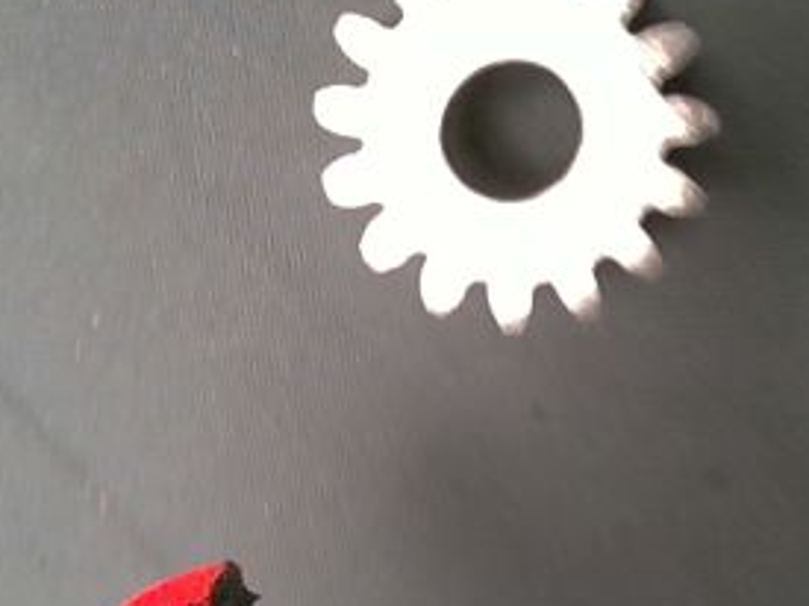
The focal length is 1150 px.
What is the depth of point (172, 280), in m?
0.150
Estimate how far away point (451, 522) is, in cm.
15.7
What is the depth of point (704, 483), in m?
0.153
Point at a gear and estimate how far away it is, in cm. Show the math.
Pixel: (498, 16)
Endpoints: (360, 15), (643, 217)
Span in the image = √((643 - 360)² + (217 - 15)²) = 348 px
Physical span ≈ 3.6 cm
Distance from the camera = focal length × physical span / span in the image = 1150 × 3.6 / 348 = 11.9 cm
